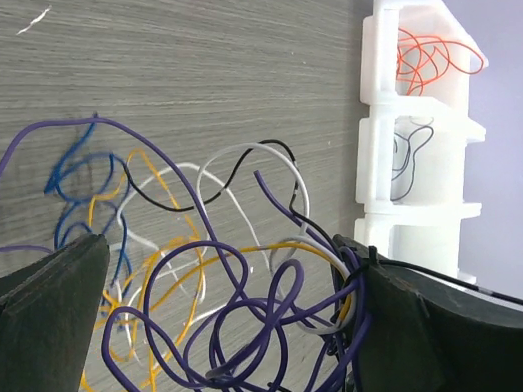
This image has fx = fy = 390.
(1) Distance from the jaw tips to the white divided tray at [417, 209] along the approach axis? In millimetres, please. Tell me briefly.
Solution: 181 millimeters in the pointing direction.
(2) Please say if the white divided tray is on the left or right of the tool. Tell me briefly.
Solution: The white divided tray? right.
